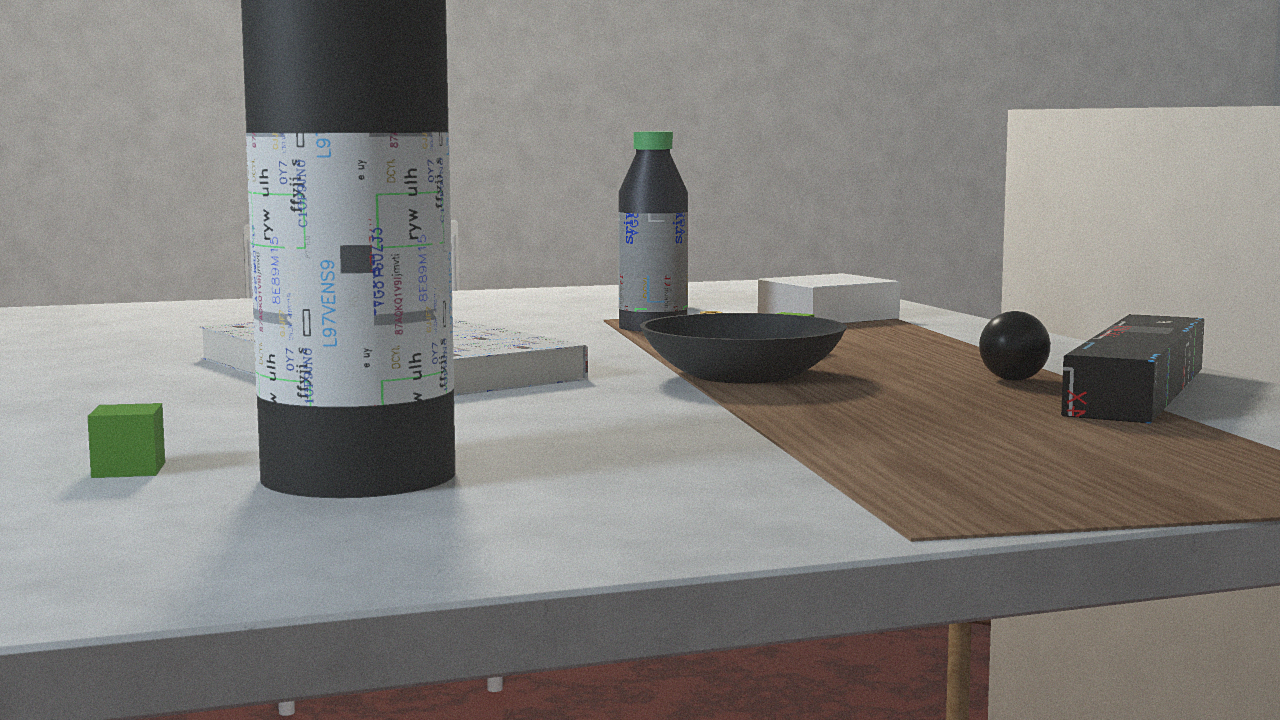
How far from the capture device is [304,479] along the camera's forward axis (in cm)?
66.9

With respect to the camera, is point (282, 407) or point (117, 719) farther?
point (282, 407)

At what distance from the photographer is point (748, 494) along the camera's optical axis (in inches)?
26.49

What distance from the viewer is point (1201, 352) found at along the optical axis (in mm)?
988

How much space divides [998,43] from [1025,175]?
3090mm

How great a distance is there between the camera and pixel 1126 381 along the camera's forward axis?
2.698 ft

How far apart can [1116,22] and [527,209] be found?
6.226 feet

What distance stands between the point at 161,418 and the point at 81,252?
3.38 m

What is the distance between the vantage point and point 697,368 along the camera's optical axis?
938 mm

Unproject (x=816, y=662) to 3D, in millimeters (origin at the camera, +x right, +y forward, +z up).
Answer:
(345, 3039, -591)

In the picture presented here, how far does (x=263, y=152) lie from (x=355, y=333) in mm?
86

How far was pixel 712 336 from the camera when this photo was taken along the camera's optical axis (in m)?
1.02

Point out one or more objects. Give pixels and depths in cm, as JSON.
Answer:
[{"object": "box", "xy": [1132, 368], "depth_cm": 82.0}, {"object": "bottle", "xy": [652, 234], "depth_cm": 117.2}]

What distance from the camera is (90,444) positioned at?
704 mm

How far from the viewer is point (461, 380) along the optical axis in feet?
3.02

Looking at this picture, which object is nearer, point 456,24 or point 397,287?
point 397,287

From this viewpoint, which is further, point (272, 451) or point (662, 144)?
point (662, 144)

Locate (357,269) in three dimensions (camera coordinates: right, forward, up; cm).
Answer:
(-11.9, 65.3, 3.8)
